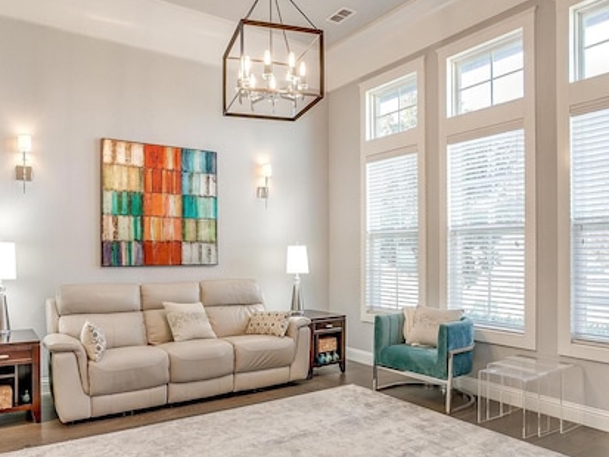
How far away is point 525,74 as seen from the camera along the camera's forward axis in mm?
4439

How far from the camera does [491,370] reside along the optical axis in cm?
389

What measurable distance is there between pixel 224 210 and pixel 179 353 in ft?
6.38

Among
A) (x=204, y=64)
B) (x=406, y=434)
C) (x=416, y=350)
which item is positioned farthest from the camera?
(x=204, y=64)

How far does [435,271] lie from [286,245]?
179 centimetres

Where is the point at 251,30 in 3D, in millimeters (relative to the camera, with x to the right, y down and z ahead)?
(-613, -2202, 5546)

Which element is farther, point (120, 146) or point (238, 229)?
point (238, 229)

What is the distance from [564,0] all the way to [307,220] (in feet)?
10.8

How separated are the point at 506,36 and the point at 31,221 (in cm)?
456

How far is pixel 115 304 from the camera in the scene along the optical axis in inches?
170

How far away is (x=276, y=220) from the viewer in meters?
5.88

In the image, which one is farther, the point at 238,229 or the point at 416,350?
the point at 238,229

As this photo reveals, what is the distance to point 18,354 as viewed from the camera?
3.44m

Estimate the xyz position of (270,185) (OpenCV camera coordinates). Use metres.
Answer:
(-0.42, -0.51, 5.83)

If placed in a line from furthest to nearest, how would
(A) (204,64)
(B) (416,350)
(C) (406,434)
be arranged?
(A) (204,64) → (B) (416,350) → (C) (406,434)

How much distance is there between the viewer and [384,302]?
568cm

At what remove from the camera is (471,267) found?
482 centimetres

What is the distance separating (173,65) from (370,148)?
2.40 metres

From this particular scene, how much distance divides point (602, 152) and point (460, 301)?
172 centimetres

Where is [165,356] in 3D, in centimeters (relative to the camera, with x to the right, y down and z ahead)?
(-115, 106, 387)

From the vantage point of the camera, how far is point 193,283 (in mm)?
4880

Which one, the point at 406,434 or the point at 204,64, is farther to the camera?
the point at 204,64

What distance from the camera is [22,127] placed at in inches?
166
